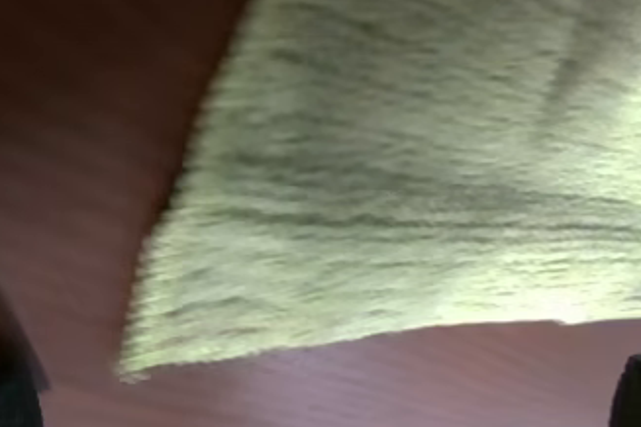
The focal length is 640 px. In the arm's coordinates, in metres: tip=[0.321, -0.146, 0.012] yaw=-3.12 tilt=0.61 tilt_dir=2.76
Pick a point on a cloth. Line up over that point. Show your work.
Cloth: at (585, 42)
Spot straight below the gripper: (235, 286)
Gap right in the image ≈ 0.080 m
Gap up in the image ≈ 0.025 m
Image right, in the arm's axes = (cos(yaw), sin(yaw)) = (cos(-3.12), sin(-3.12)) = (-1.000, -0.022)
Image up, in the arm's axes = (-sin(yaw), cos(yaw)) = (0.022, -1.000)
Move = gap right × image right + gap up × image up = 0.080 × (-1.000, -0.022) + 0.025 × (0.022, -1.000) = (-0.079, -0.027) m
Goal = tip + move = (0.321, -0.146) + (-0.079, -0.027) = (0.242, -0.173) m
Length of the move = √((-0.079)² + (-0.027)²) = 0.083 m
Lined up already (within 0.02 m)? 0.083 ≥ 0.02, so no
